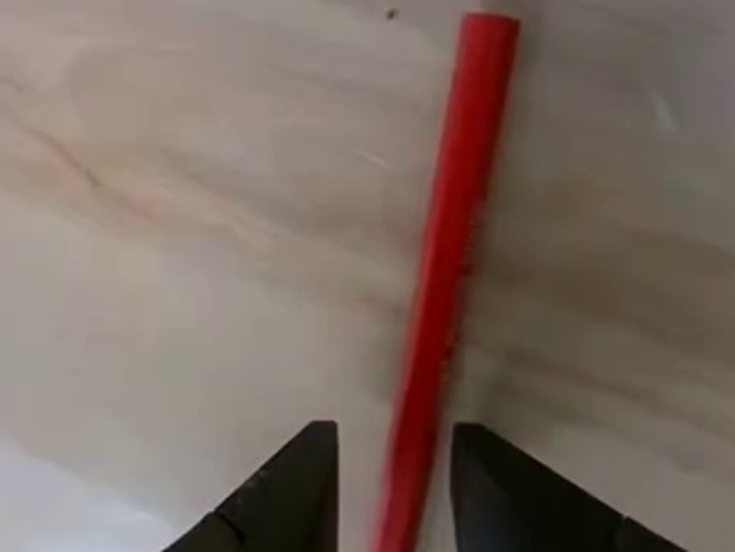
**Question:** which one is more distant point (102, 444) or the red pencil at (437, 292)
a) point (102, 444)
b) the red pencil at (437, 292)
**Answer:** a)

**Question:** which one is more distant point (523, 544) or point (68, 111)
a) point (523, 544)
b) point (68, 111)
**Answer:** b)

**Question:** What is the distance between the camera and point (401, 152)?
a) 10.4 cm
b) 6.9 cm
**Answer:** a)

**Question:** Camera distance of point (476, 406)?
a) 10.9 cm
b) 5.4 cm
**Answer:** a)

